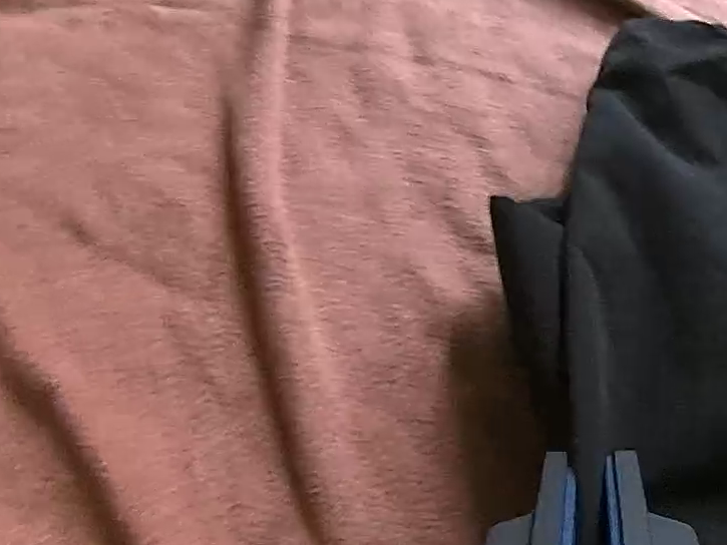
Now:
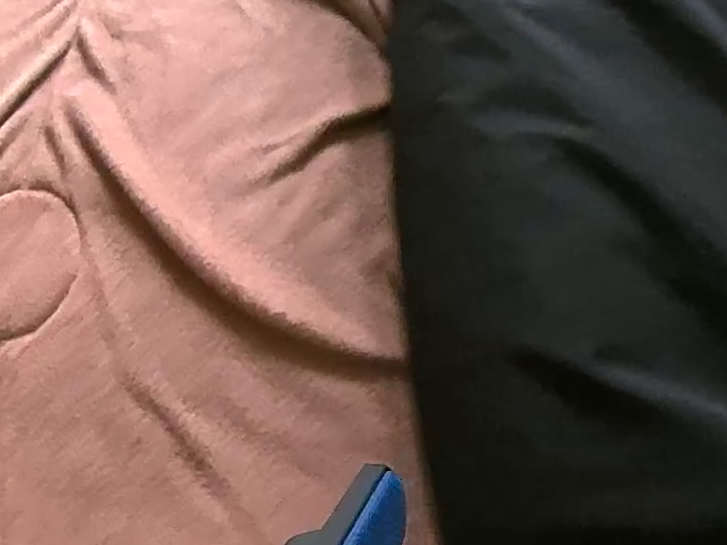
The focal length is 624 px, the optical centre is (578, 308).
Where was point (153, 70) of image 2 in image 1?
out of view
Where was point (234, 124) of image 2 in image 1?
out of view
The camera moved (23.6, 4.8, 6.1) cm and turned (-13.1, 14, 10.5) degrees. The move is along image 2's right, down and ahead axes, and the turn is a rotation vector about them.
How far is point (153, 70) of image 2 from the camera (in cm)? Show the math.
Same point in image 1: out of view, so can't triangulate
Depth by eye: about 18.2 cm
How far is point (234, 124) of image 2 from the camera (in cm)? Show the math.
Same point in image 1: out of view, so can't triangulate
Depth by eye: about 19.3 cm
